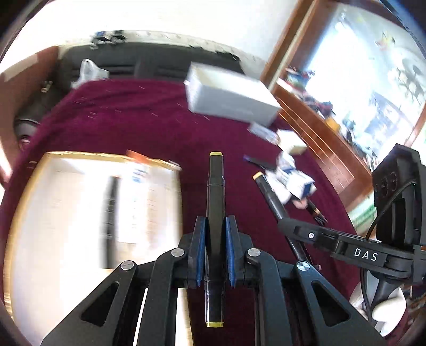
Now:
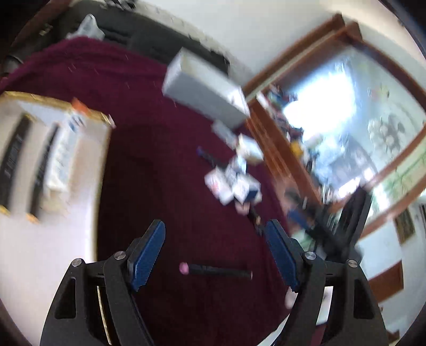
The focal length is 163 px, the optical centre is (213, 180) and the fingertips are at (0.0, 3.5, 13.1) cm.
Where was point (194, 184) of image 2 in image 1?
[250, 192]
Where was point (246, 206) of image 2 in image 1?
[304, 200]
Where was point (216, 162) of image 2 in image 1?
[265, 165]
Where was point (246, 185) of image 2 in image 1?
[300, 180]
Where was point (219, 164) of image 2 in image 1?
[269, 167]
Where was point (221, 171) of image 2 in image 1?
[272, 172]
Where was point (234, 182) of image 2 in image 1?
[287, 180]
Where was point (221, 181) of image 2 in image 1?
[275, 183]
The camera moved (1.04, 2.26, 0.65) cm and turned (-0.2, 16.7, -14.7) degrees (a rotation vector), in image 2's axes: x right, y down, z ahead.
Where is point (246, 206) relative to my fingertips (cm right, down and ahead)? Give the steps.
Same point in image 1: (304, 200)
Lens distortion: too large to triangulate
Depth by eye: about 35.2 cm
Right of the camera: about 7.2 cm
Down from the camera: about 5.8 cm
Offset = (right, down, depth) - fingertips = (7.2, 5.8, 35.2) - (0.0, 3.5, 13.1) = (7.2, 2.3, 22.1) cm
Between the fingers? no
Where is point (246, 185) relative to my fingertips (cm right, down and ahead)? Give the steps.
Same point in image 1: (300, 180)
Lens distortion: too large to triangulate
Depth by eye: about 31.2 cm
Right of the camera: about 6.5 cm
Down from the camera: about 1.1 cm
Offset = (right, down, depth) - fingertips = (6.5, 1.1, 31.2) - (0.0, 3.5, 13.1) = (6.5, -2.4, 18.1) cm
Between the fingers? no
